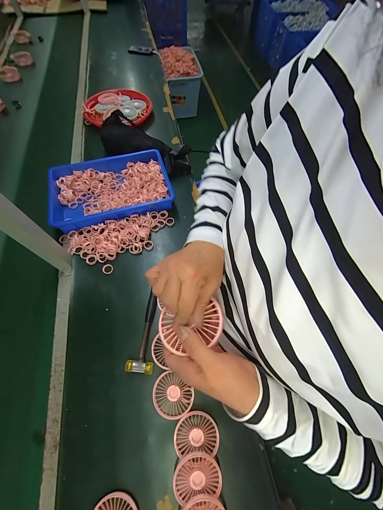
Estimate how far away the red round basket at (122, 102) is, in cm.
88.9
